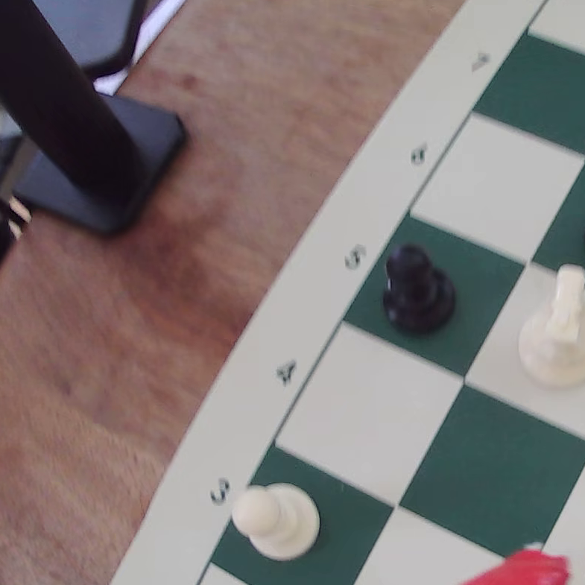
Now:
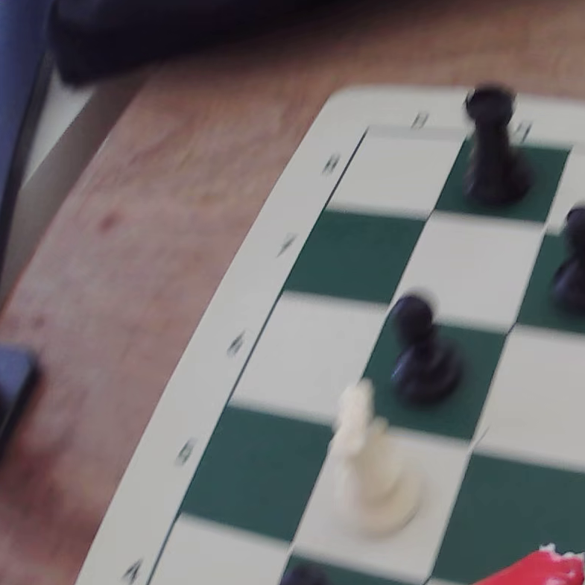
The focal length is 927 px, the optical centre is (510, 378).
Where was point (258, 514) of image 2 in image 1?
[430, 339]
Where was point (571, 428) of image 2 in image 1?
out of view
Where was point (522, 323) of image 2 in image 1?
out of view
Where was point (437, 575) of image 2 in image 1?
out of view
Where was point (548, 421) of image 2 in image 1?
out of view
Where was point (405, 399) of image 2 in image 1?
out of view
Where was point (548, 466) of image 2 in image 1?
out of view
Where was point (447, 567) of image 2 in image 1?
out of view
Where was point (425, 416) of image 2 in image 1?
out of view
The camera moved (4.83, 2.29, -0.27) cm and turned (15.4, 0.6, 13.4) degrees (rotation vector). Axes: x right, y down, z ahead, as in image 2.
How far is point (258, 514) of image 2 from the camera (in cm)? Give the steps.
Same point in image 1: (430, 339)
Lens distortion: too large to triangulate
Depth: about 23.2 cm
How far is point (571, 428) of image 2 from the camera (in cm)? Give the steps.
Same point in image 1: out of view, so can't triangulate
Depth: about 24.0 cm
